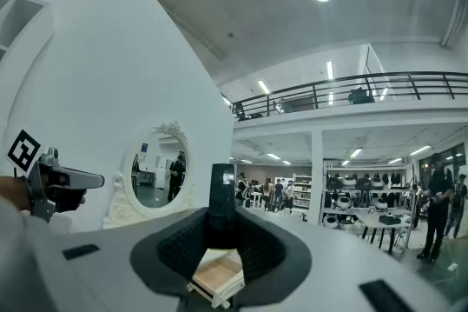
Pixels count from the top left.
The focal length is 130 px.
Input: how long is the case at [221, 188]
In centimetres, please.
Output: 5.6 cm
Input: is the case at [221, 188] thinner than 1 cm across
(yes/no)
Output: no
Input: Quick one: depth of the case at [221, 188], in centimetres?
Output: 10.6 cm
